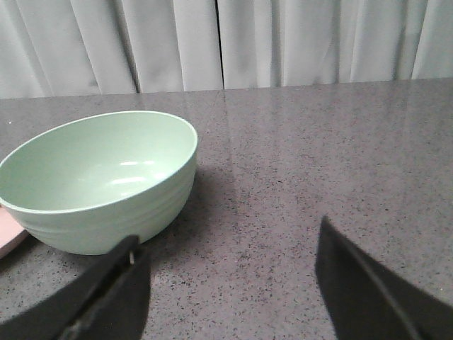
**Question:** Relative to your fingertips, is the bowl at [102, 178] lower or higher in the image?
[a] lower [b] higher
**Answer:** [b] higher

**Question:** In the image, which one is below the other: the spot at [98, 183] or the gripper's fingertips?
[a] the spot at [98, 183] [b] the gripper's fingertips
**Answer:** [b] the gripper's fingertips

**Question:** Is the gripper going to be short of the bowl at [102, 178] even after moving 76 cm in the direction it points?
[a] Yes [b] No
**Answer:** [b] No

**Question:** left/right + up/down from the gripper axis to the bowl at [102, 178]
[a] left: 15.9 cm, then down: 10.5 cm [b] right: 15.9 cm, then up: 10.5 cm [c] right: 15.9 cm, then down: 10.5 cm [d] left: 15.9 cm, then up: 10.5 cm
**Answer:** [a] left: 15.9 cm, then down: 10.5 cm

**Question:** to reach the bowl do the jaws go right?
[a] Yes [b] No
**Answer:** [b] No

